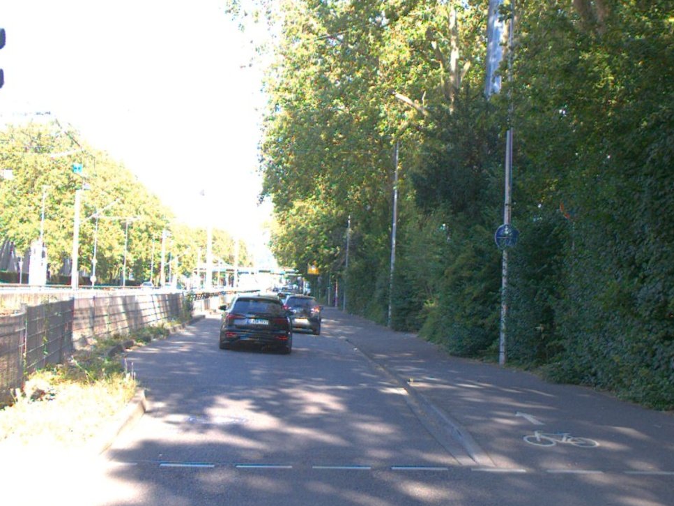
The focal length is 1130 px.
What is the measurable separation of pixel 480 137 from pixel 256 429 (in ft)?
63.1

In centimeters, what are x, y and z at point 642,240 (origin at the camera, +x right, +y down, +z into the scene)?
(436, -17, 1616)

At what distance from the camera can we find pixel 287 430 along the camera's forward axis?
1286cm

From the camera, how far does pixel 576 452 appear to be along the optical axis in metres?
10.9

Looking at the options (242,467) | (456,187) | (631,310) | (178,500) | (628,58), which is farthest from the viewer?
(456,187)

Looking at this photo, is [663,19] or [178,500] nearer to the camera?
[178,500]

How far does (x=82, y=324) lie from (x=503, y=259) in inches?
413

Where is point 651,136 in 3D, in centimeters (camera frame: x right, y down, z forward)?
(427, -150, 1542)

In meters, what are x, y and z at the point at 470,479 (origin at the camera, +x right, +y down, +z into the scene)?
(1.10, 1.78, 9.28)

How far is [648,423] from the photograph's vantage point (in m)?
13.1

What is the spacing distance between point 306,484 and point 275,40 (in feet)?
111

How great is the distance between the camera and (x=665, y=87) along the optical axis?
15.8 meters

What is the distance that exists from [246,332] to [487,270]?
6100mm

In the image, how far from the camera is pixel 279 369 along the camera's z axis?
915 inches

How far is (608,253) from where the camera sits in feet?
57.2

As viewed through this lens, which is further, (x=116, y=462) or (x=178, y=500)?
(x=116, y=462)

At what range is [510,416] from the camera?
1342 centimetres

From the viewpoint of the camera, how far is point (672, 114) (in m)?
14.7

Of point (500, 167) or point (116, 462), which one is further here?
point (500, 167)

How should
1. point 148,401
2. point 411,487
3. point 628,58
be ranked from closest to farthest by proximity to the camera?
point 411,487
point 148,401
point 628,58

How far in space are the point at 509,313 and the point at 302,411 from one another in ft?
37.5

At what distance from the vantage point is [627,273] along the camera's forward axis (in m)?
17.0

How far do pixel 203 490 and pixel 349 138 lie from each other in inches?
1904
